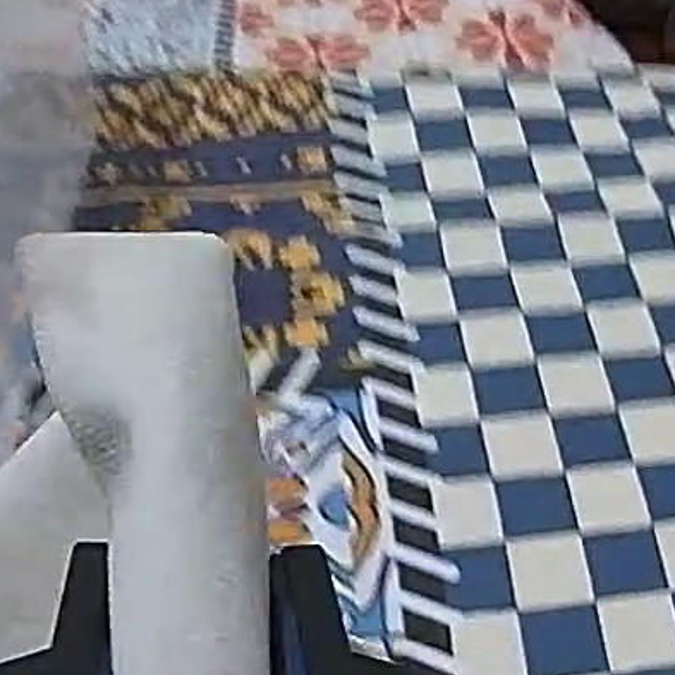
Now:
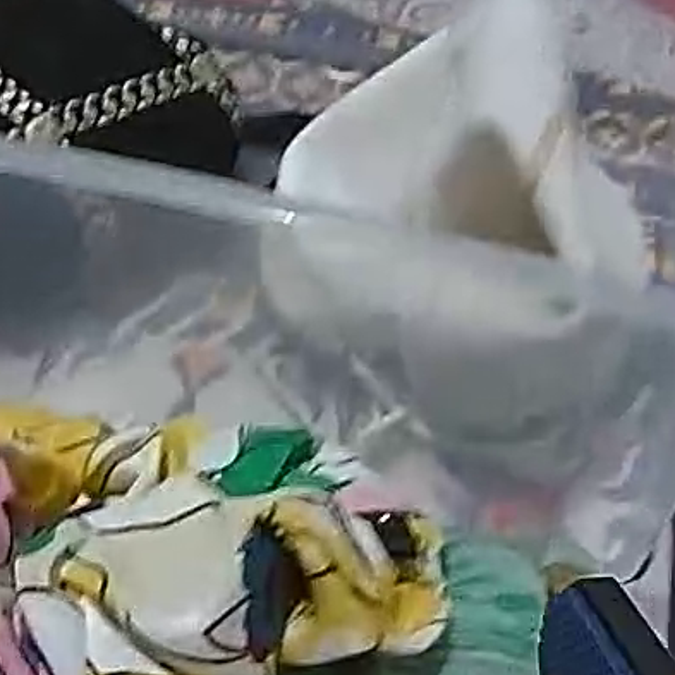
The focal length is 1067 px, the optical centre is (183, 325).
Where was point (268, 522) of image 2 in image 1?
out of view
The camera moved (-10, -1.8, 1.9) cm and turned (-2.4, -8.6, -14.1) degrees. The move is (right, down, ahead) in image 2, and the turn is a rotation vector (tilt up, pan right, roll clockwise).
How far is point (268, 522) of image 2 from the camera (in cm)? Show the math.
In image 1: out of view, so can't triangulate
Estimated depth ≈ 12.8 cm
